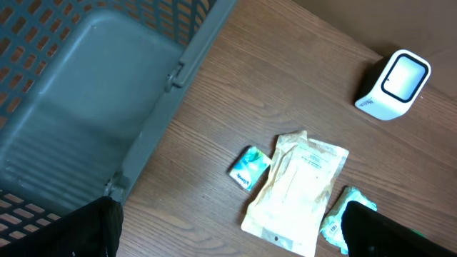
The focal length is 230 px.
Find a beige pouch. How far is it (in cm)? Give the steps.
Pixel: (286, 210)
Edge pixels: (268, 179), (327, 202)
Size in pixels = sqrt((327 - 268)^2 + (202 - 179)^2) = 63 px
Actual size ≈ 12.5 cm
Depth = focal length * actual size / size in pixels = 230 * 12.5 / 63 = 45.6 cm
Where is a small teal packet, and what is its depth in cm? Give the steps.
Pixel: (253, 163)
Edge pixels: (238, 182), (261, 152)
Size in pixels = sqrt((261 - 238)^2 + (182 - 152)^2) = 38 px
Actual size ≈ 7.3 cm
Depth = focal length * actual size / size in pixels = 230 * 7.3 / 38 = 44.2 cm
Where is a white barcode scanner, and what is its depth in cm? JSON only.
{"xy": [398, 75], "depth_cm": 45.8}
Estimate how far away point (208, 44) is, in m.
0.195
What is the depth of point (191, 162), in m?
0.454
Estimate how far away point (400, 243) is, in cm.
6.5
